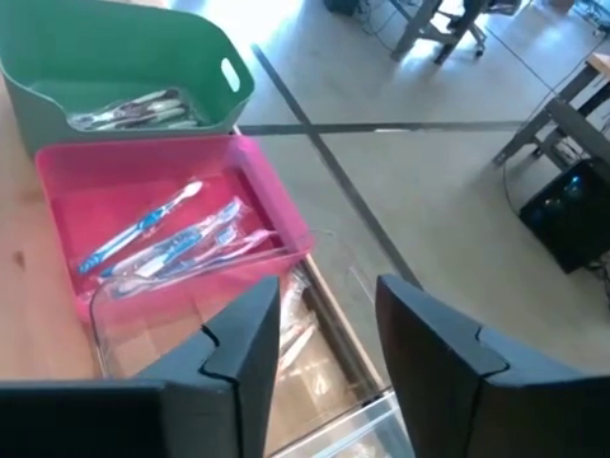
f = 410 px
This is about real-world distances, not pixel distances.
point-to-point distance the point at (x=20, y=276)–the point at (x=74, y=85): 0.29 metres
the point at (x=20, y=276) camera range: 0.39 metres
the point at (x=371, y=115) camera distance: 2.61 metres
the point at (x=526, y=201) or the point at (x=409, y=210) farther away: the point at (x=526, y=201)
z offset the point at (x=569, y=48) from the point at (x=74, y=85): 4.57 metres
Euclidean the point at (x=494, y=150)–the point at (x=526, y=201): 0.48 metres
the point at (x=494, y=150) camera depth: 3.00 metres
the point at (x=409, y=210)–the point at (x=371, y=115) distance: 0.76 metres
